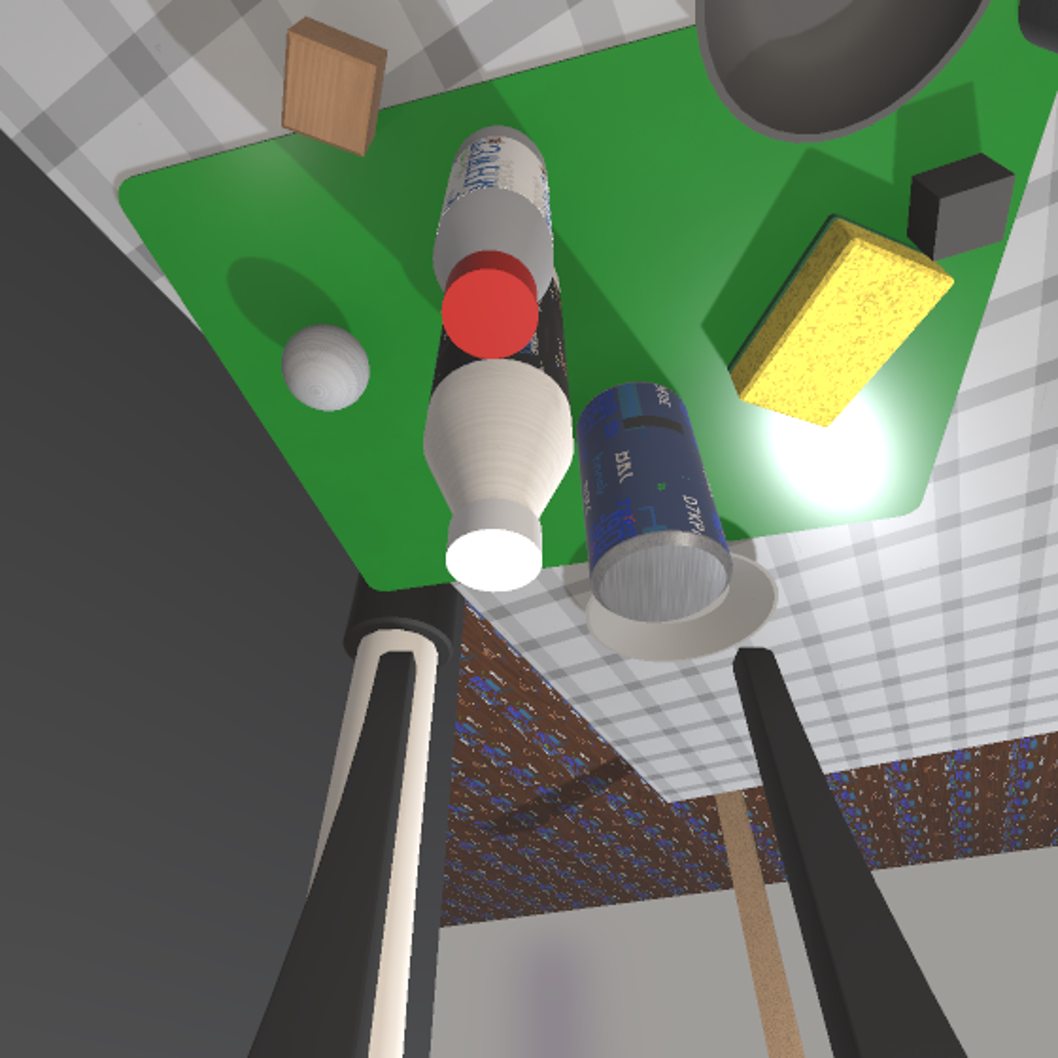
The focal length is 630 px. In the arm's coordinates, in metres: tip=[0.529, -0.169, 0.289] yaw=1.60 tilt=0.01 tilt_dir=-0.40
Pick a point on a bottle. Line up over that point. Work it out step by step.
Bottle: pixel (501, 450)
Going straight down, the gripper lands at: (546, 223)
Gap right in the picture ≈ -0.018 m
Gap up in the picture ≈ -0.015 m
Picture right, in the arm's axes = (cos(yaw), sin(yaw)) = (cos(1.60), sin(1.60)) = (-0.029, 1.000)
Picture up, in the arm's axes = (-sin(yaw), cos(yaw)) = (-1.000, -0.029)
Move = gap right * picture right + gap up * picture up = -0.018 * (-0.029, 1.000) + (-0.015) * (-1.000, -0.029) = (0.016, -0.018) m
Goal = tip + move = (0.529, -0.169) + (0.016, -0.018) = (0.545, -0.187) m
Length of the move = sqrt(0.016^2 + (-0.018)^2) = 0.024 m
Already lined up (within 0.02 m)? 0.024 >= 0.02, so no
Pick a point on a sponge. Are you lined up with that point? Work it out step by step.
Sponge: pixel (836, 322)
Going straight down, the gripper lands at: (546, 223)
Gap right in the picture ≈ 0.135 m
Gap up in the picture ≈ -0.034 m
Picture right, in the arm's axes = (cos(yaw), sin(yaw)) = (cos(1.60), sin(1.60)) = (-0.029, 1.000)
Picture up, in the arm's axes = (-sin(yaw), cos(yaw)) = (-1.000, -0.029)
Move = gap right * picture right + gap up * picture up = 0.135 * (-0.029, 1.000) + (-0.034) * (-1.000, -0.029) = (0.030, 0.136) m
Goal = tip + move = (0.529, -0.169) + (0.030, 0.136) = (0.559, -0.033) m
Length of the move = sqrt(0.030^2 + 0.136^2) = 0.139 m
Lined up (within 0.02 m)? 0.139 >= 0.02, so no
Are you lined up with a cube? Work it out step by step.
Cube: pixel (331, 85)
Going straight down, the gripper lands at: (546, 223)
Gap right in the picture ≈ -0.079 m
Gap up in the picture ≈ 0.059 m
Picture right, in the arm's axes = (cos(yaw), sin(yaw)) = (cos(1.60), sin(1.60)) = (-0.029, 1.000)
Picture up, in the arm's axes = (-sin(yaw), cos(yaw)) = (-1.000, -0.029)
Move = gap right * picture right + gap up * picture up = -0.079 * (-0.029, 1.000) + 0.059 * (-1.000, -0.029) = (-0.057, -0.081) m
Goal = tip + move = (0.529, -0.169) + (-0.057, -0.081) = (0.472, -0.250) m
Length of the move = sqrt((-0.057)^2 + (-0.081)^2) = 0.099 m
Lined up (within 0.02 m)? 0.099 >= 0.02, so no
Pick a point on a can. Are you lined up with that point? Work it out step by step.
Can: pixel (648, 507)
Going straight down, the gripper lands at: (546, 223)
Gap right in the picture ≈ 0.045 m
Gap up in the picture ≈ -0.084 m
Picture right, in the arm's axes = (cos(yaw), sin(yaw)) = (cos(1.60), sin(1.60)) = (-0.029, 1.000)
Picture up, in the arm's axes = (-sin(yaw), cos(yaw)) = (-1.000, -0.029)
Move = gap right * picture right + gap up * picture up = 0.045 * (-0.029, 1.000) + (-0.084) * (-1.000, -0.029) = (0.083, 0.047) m
Goal = tip + move = (0.529, -0.169) + (0.083, 0.047) = (0.612, -0.122) m
Length of the move = sqrt(0.083^2 + 0.047^2) = 0.095 m
Lined up (within 0.02 m)? 0.095 >= 0.02, so no
